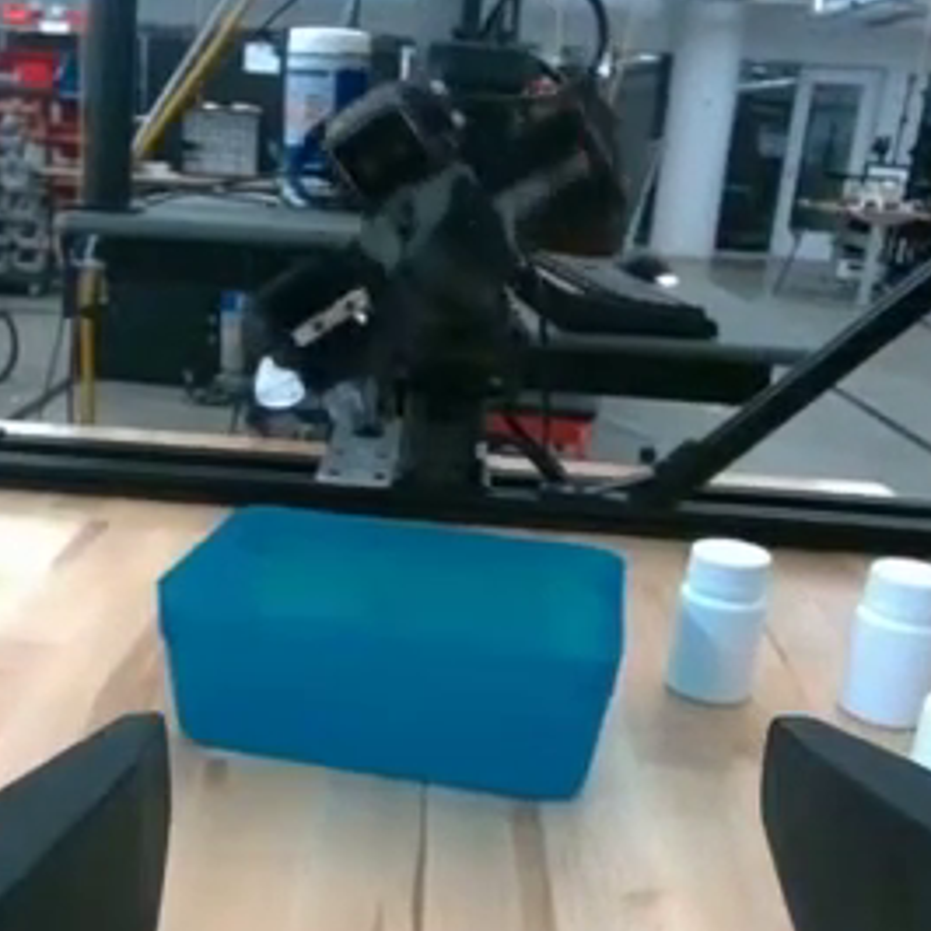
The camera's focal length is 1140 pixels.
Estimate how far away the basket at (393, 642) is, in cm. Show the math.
Actual size ≈ 18.5 cm
Opposite edges: (157, 622), (616, 679)
Apparent size = √((616 - 157)² + (679 - 622)²) = 463 px
Distance from the camera = focal length × actual size / apparent size = 1140 × 18.5 / 463 = 45.6 cm
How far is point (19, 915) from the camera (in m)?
0.070
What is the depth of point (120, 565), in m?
0.673
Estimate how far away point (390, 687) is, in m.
0.459
